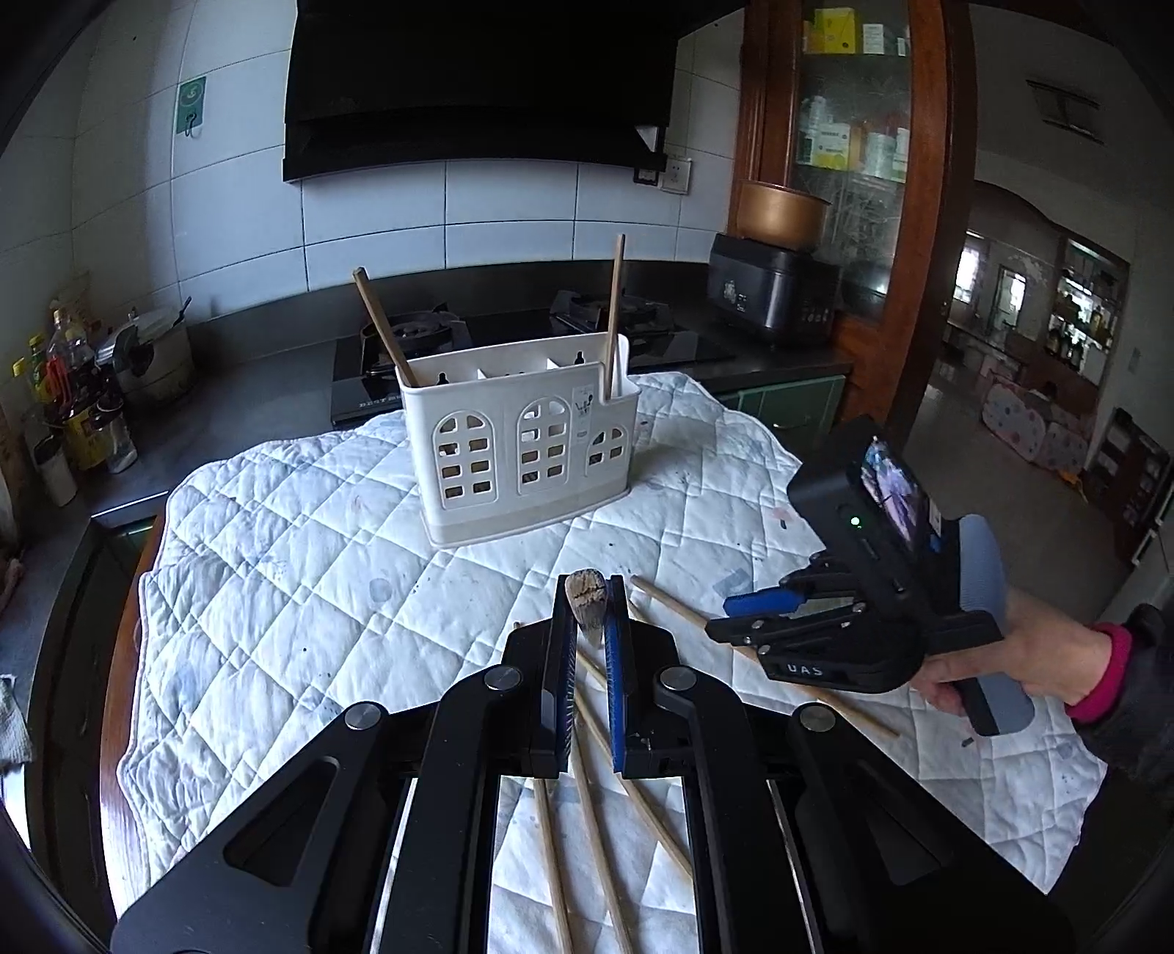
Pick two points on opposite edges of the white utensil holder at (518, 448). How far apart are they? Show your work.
Physical size ≈ 15.5 cm
Edges: (510, 343), (543, 524)
Apparent size = √((543 - 510)² + (524 - 343)²) = 184 px
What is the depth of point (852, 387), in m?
1.018
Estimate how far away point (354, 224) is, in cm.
77.8
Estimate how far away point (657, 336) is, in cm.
91.9
